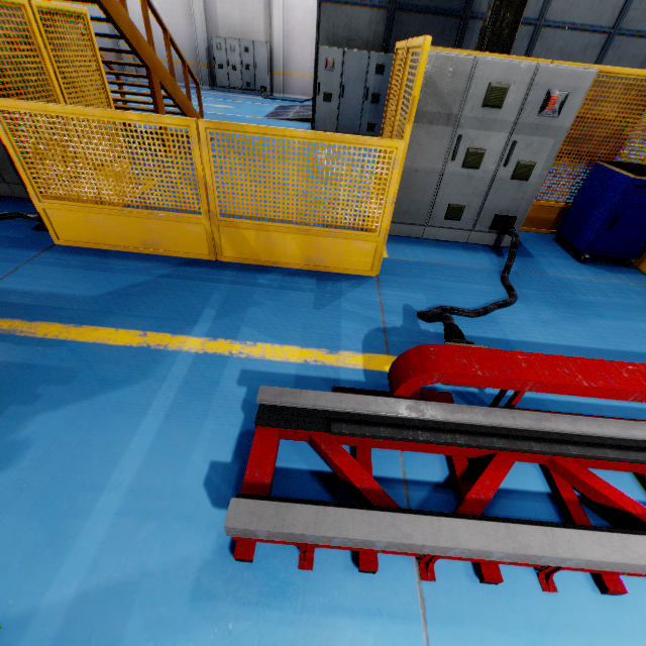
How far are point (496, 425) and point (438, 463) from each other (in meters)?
0.47

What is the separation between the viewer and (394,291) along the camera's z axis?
381cm

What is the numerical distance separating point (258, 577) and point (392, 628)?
0.69 meters

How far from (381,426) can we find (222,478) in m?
1.04

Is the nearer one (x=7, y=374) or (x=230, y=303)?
(x=7, y=374)

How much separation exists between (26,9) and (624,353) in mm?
7074

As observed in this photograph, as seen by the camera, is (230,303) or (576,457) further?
(230,303)

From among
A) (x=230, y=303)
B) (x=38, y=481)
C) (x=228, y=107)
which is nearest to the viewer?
(x=38, y=481)

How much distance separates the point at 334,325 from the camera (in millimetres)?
3240

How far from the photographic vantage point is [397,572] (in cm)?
172

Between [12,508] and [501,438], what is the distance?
9.47 ft

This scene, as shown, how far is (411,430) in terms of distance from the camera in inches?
80.4

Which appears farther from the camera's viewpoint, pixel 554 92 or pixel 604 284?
pixel 604 284

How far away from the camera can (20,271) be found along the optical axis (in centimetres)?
350

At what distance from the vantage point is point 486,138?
4.10m

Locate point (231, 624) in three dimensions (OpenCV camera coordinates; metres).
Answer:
(-0.43, 1.41, 1.52)

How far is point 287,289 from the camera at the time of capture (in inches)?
144

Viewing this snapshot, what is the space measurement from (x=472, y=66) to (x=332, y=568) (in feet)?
16.2

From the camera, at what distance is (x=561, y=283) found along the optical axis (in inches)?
169

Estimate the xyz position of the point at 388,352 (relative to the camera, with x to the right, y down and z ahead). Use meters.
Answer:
(0.61, 0.28, 3.00)

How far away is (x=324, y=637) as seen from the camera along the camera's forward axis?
59.4 inches

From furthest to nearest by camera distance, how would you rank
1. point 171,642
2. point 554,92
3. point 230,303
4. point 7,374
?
point 554,92 → point 230,303 → point 7,374 → point 171,642

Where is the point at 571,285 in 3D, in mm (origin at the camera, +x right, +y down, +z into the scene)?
(3295, -501, 4277)
